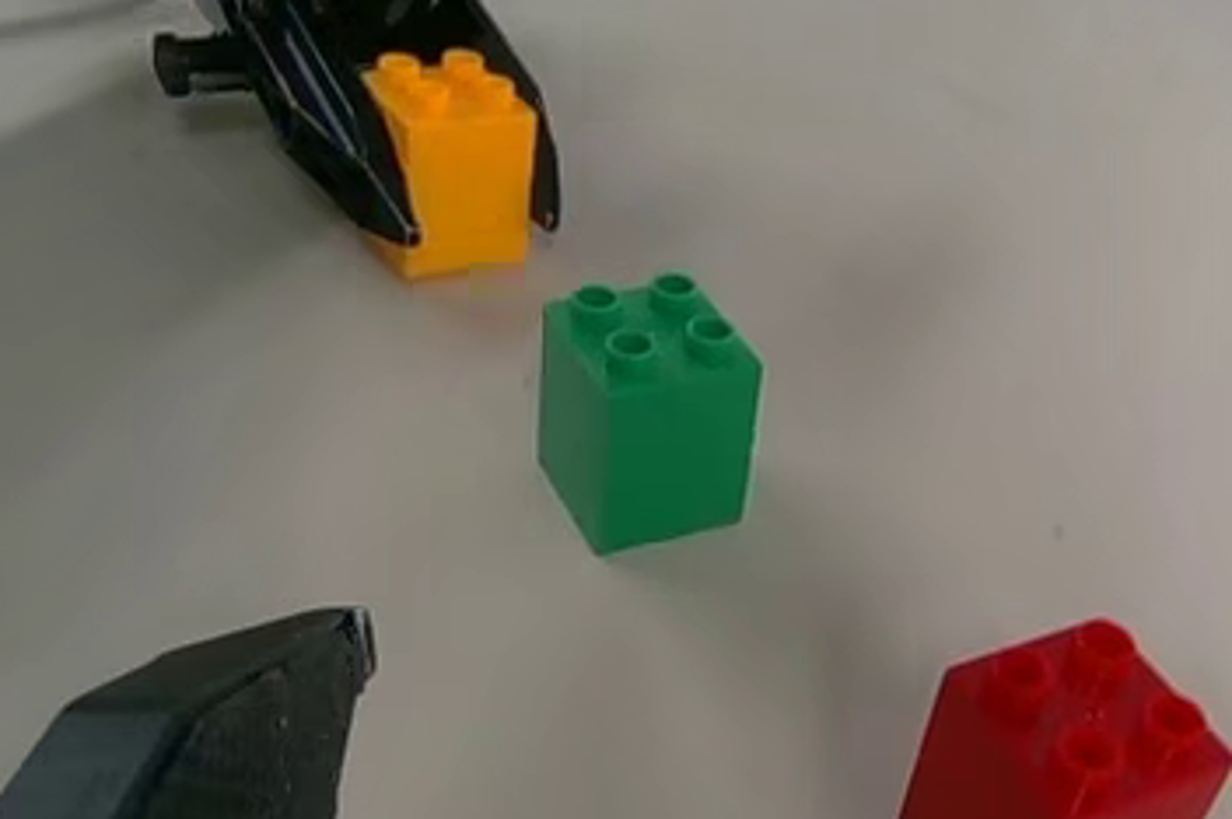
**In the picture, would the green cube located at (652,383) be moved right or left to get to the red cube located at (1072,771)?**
Right.

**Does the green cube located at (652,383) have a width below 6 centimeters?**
Yes.

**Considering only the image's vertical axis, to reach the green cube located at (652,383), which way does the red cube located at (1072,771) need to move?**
Up.

